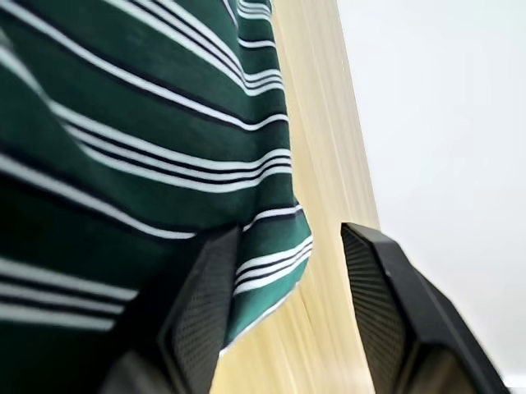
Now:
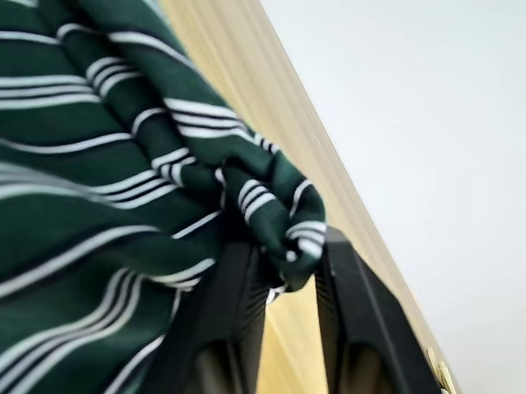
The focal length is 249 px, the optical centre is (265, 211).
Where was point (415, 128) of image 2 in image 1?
[444, 56]
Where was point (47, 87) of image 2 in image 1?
out of view
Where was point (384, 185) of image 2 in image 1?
[398, 108]
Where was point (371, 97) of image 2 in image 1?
[416, 13]
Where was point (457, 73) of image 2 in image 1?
[496, 11]
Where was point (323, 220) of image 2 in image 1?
moved
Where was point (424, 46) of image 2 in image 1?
out of view
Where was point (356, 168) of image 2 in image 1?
[378, 86]
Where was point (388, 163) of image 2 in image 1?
[409, 87]
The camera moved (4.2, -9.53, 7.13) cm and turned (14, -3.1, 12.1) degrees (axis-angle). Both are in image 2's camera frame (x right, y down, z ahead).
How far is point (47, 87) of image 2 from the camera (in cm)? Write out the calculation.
Same point in image 1: out of view, so can't triangulate
Depth ≈ 10.9 cm
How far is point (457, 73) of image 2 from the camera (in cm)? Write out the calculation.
Same point in image 1: (496, 11)
Lens distortion: too large to triangulate
Depth ≈ 42.3 cm
